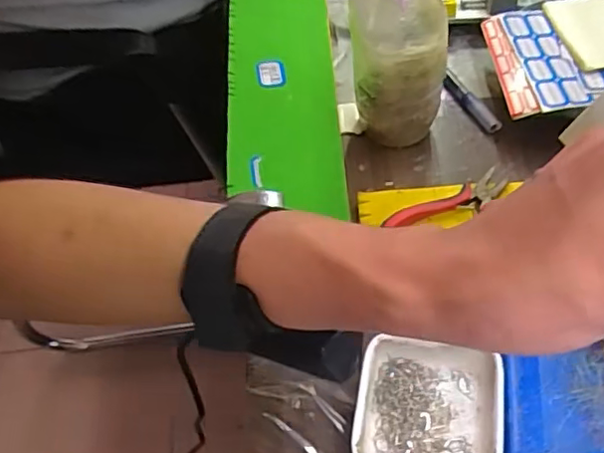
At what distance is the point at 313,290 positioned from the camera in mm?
226

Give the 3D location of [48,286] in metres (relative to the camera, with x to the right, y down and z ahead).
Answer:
(-0.112, 0.029, 0.308)

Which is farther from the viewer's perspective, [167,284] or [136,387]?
[136,387]

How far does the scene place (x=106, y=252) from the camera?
281 mm

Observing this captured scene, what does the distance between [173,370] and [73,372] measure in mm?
181

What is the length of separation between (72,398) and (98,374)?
60 millimetres

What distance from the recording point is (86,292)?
301 millimetres

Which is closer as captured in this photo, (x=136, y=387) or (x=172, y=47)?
(x=172, y=47)

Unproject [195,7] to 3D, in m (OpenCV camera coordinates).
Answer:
(-0.101, -0.228, 0.681)

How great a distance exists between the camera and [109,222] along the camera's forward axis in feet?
0.93

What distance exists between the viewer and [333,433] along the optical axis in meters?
0.34

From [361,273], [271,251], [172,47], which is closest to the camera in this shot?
[361,273]

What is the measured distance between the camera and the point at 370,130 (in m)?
0.46

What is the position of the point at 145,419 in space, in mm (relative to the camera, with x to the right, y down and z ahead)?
(-259, 343, 1110)

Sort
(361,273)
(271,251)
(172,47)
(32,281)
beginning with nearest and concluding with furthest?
(361,273), (271,251), (32,281), (172,47)

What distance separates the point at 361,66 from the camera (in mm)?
426

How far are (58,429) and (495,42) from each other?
101.6cm

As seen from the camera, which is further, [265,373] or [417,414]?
[265,373]

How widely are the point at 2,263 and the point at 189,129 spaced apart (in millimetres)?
406

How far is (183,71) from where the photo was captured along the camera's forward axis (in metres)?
0.62

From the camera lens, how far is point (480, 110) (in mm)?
471

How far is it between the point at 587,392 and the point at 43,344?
1006 mm

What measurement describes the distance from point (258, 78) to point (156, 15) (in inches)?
9.13
